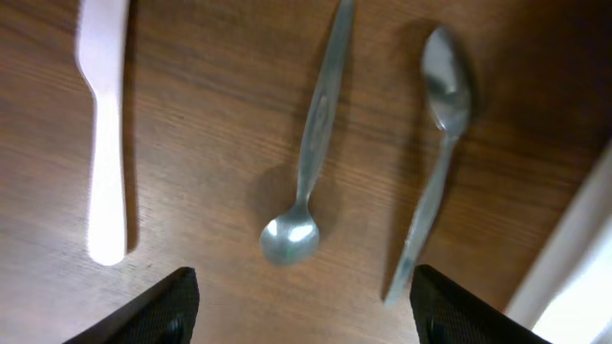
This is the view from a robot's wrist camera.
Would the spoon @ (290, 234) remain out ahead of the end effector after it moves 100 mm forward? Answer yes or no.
no

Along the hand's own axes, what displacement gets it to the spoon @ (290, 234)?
8 mm to the left / 26 mm down / 59 mm forward

